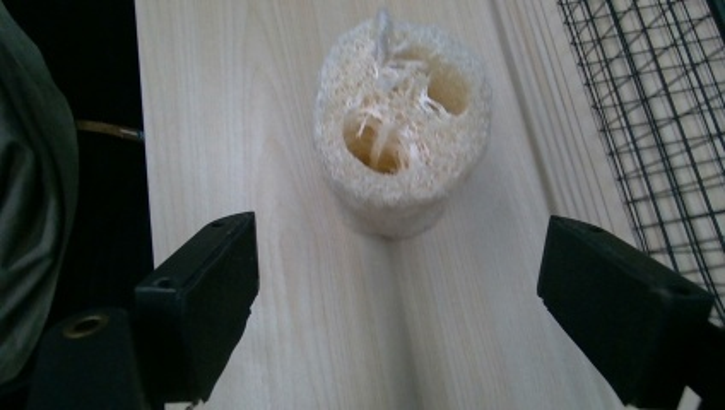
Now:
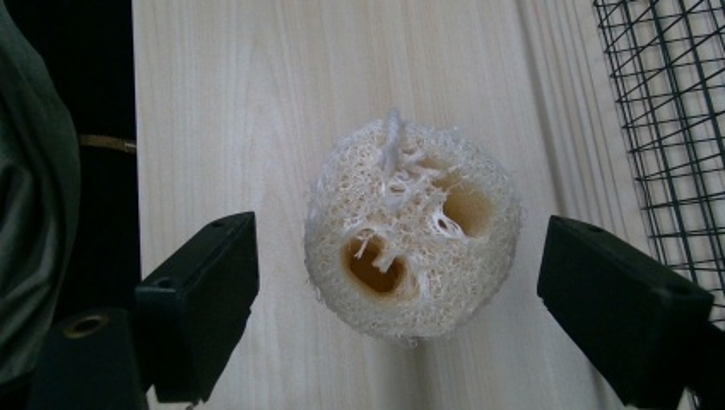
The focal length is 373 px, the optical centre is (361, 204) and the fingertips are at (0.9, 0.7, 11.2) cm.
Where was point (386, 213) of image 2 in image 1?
[380, 94]
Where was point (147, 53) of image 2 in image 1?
[150, 23]
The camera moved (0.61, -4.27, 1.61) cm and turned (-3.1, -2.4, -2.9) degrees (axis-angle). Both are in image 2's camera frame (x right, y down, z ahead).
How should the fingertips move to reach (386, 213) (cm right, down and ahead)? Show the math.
Same point in image 1: (380, 94)
Lens distortion: small
With the camera's turn undone = (380, 94) rotated by (3.1, 2.4, 2.9) degrees = (402, 73)
Disparity in y = 73 - 213 = -140 px
Pixels from centre = 73 - 204 = -131 px
Depth = (focal length × move down - pixels from centre × move ahead) / disparity = (373 × (-4.27) - (-131) × 1.61) / (-140) = (-1592.71 - (-210.91)) / (-140) = -1381.8 / (-140) = 9.9 cm
Right of the camera = (x - centre x) × depth / focal length = (386 - 361) × 9.9 / 373 = 0.7 cm
Down from the camera = (y - centre y) × depth / focal length = (213 - 204) × 9.9 / 373 = 0.2 cm
From the fingertips = (right, down, depth) - fingertips = (0.7, 0.2, 9.9) - (0.9, 0.7, 11.2) = (-0.2, -0.5, -1.3) cm
Would the fingertips close on that exact spot? yes
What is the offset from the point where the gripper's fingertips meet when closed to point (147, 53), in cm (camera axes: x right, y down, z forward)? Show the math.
Same point in image 1: (150, 23)
Lens distortion: small
With the camera's turn undone = (150, 23) rotated by (3.1, 2.4, 2.9) degrees = (174, -8)
Disparity in y = -8 - 53 = -61 px
Pixels from centre = -8 - 204 = -212 px
Depth = (focal length × move down - pixels from centre × move ahead) / disparity = (373 × (-4.27) - (-212) × 1.61) / (-61) = (-1592.71 - (-341.32)) / (-61) = -1251.39 / (-61) = 20.5 cm
Right of the camera ≈ -11.9 cm
Down from the camera ≈ -8.4 cm
From the fingertips = (right, down, depth) - fingertips = (-11.9, -8.4, 20.5) - (0.9, 0.7, 11.2) = (-12.8, -9.1, 9.3) cm
Would the fingertips close on that exact spot? no
